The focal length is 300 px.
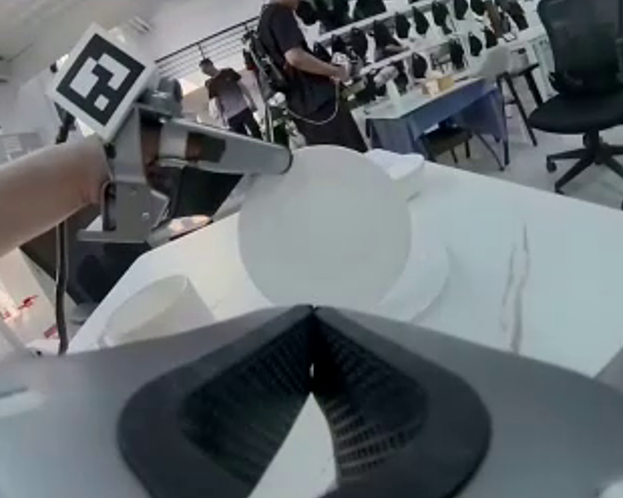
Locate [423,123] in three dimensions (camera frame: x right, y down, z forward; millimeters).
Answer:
(650, -693, 1565)

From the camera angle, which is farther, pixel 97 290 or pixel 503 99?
pixel 503 99

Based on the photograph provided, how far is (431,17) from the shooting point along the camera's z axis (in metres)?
2.27

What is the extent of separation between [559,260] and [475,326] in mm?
92

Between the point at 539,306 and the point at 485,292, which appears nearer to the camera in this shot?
the point at 539,306

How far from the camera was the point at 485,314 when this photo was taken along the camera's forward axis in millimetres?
213

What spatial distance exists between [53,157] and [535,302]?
15.03 inches

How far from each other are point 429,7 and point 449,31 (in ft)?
1.13

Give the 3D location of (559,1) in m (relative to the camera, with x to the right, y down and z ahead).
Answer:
(1.373, -1.217, 0.970)

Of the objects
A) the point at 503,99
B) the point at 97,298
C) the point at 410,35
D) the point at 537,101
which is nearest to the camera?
the point at 97,298

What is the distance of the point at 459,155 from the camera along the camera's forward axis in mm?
2366

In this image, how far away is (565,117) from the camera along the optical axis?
3.490ft

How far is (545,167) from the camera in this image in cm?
162.0

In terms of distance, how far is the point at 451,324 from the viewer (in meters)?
0.22

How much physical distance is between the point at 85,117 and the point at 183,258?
483 millimetres

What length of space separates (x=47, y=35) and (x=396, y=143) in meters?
3.93

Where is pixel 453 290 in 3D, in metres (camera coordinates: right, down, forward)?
(0.118, 0.039, 0.249)

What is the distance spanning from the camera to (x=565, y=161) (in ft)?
5.01

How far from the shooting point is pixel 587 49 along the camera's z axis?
1001 millimetres

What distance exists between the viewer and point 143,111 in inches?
7.14

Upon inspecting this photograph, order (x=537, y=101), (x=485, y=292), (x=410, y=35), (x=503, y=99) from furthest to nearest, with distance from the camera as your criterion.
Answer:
(x=410, y=35), (x=503, y=99), (x=537, y=101), (x=485, y=292)

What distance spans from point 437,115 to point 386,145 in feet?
1.72

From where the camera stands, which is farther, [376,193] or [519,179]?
[519,179]
